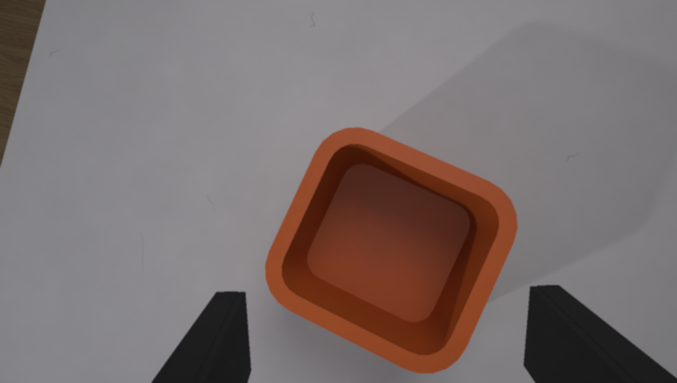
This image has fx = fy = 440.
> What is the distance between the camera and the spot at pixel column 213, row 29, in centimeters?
About 29.4 cm from the camera.
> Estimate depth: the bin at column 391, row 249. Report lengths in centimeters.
26.7 cm, roughly.
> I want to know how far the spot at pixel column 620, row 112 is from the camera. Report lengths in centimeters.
Maybe 26.2 cm.
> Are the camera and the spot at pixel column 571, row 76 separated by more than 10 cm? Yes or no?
Yes
